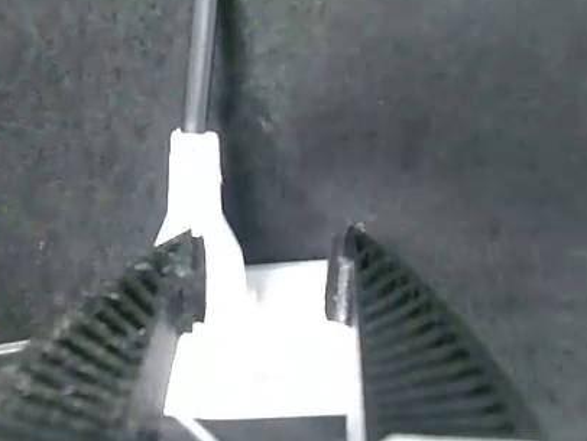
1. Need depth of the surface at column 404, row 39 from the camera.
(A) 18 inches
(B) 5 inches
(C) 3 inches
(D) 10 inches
B
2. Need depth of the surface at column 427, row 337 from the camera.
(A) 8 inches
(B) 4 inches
B
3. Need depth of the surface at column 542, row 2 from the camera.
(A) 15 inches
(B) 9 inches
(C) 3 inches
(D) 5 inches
D
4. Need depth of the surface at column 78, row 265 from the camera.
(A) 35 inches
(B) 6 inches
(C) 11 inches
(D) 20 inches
B
